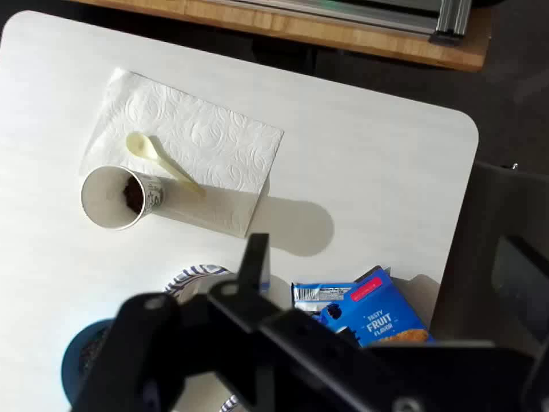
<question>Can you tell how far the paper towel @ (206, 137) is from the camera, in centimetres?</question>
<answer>About 66.8 centimetres</answer>
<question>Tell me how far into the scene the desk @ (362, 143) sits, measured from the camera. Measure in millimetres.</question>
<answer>About 645 millimetres</answer>
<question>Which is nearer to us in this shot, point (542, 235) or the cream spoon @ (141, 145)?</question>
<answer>The cream spoon @ (141, 145)</answer>
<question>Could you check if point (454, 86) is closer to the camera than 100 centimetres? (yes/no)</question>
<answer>No</answer>
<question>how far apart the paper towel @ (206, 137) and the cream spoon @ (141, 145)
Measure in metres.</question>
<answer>About 0.104 metres</answer>
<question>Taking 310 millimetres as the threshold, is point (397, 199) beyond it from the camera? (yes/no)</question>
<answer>Yes</answer>
